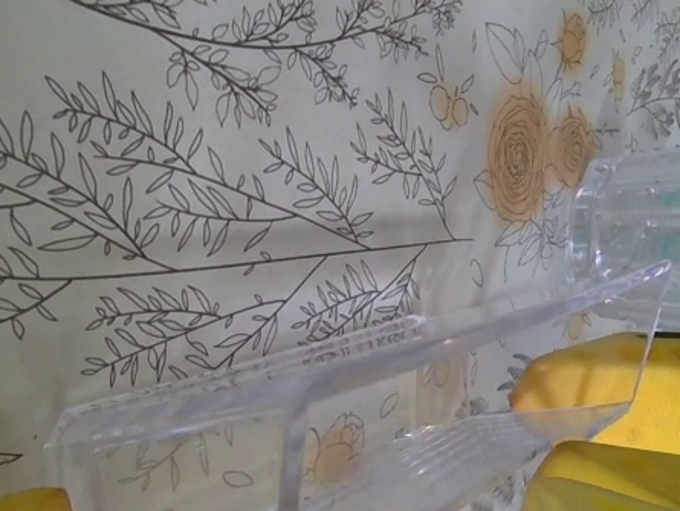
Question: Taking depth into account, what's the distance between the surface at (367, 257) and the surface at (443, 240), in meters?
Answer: Somewhere around 0.03 m.

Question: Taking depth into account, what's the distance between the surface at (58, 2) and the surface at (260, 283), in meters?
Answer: Somewhere around 0.06 m.

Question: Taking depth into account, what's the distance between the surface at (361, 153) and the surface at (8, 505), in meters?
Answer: Somewhere around 0.11 m.

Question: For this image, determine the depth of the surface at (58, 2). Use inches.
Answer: Looks like 4 in.

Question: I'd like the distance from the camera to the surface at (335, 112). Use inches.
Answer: Close to 6 in.

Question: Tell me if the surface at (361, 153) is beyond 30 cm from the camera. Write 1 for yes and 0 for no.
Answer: 0

